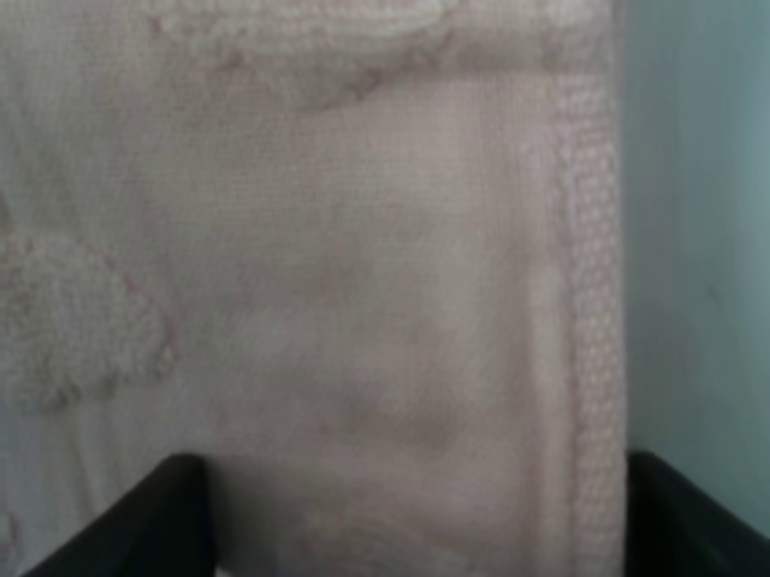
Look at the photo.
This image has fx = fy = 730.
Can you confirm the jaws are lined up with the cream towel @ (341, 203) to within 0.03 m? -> no
